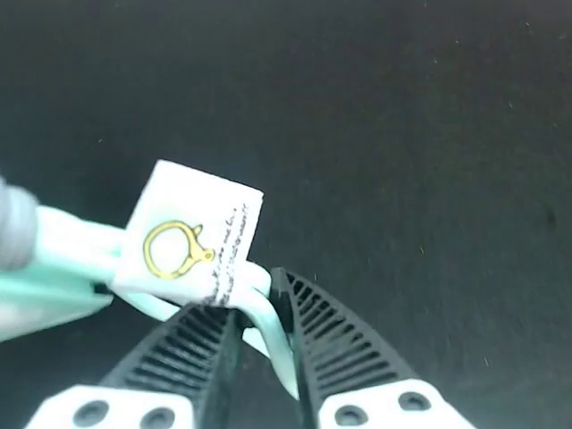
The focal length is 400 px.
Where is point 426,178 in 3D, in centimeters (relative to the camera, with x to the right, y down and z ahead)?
(8.3, -2.3, 25.4)

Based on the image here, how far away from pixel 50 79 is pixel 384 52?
236 millimetres

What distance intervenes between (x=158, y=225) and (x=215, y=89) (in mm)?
199

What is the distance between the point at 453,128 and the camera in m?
0.270

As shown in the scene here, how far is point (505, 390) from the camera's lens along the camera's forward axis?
20.6cm

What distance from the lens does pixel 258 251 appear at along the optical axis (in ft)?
0.764

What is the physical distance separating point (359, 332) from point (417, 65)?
9.66 inches

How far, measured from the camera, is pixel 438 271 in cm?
23.0

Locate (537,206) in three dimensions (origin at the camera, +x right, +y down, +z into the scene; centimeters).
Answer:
(14.9, -0.5, 24.8)

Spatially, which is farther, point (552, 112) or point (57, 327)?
point (552, 112)

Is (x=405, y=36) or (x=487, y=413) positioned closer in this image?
(x=487, y=413)

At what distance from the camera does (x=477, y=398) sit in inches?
8.03

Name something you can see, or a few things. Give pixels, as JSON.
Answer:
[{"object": "white tag", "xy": [194, 234]}]

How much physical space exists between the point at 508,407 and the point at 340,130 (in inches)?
7.17

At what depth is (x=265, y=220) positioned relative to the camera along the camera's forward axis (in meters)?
0.240

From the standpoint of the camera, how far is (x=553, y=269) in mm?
232

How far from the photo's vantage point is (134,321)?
21.7 centimetres

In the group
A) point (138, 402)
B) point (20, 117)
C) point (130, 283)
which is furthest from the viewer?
point (20, 117)
